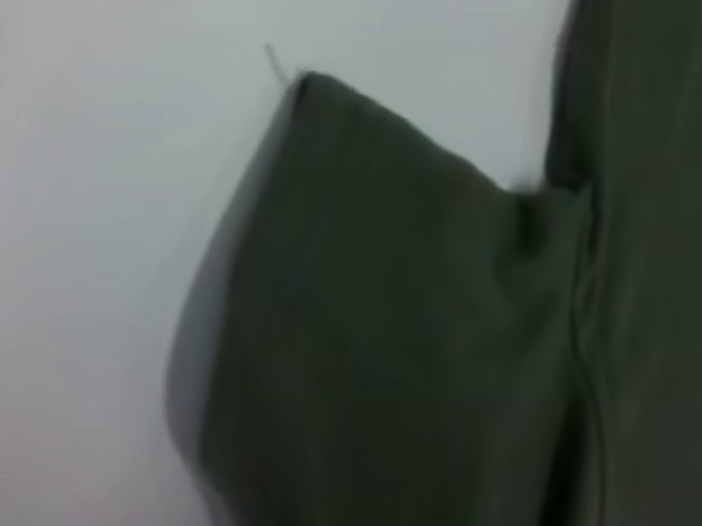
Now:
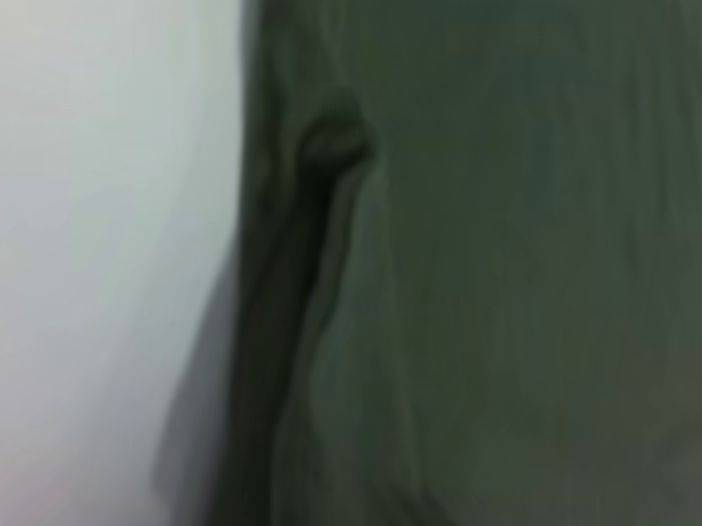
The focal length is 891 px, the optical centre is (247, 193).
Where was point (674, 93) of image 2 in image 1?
out of view
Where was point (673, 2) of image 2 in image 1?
out of view
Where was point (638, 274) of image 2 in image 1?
out of view
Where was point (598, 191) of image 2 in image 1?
out of view
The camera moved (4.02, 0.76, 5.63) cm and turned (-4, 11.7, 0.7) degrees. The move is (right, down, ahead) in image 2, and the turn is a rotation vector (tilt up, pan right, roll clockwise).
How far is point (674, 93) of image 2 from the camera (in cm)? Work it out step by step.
Same point in image 1: out of view, so can't triangulate
Depth ≈ 43.7 cm
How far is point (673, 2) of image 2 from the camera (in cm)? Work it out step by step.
Same point in image 1: out of view, so can't triangulate
Depth ≈ 45.0 cm
